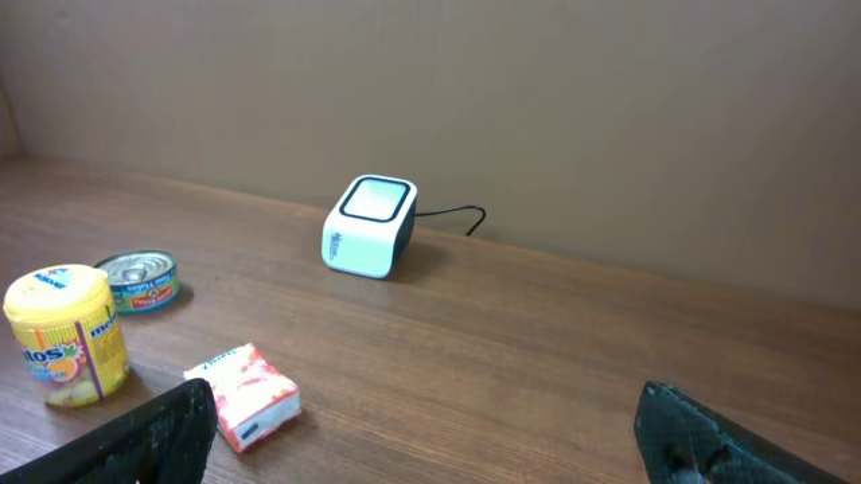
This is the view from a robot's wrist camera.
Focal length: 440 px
(1) Along the gripper's axis, how far is the can near (58, 301) ahead of the jaws? A rough figure will do.
Solution: 17 centimeters
(2) In this wrist-cam shot, is the can near (58, 301) on the left or the right side of the fingers?
Solution: left
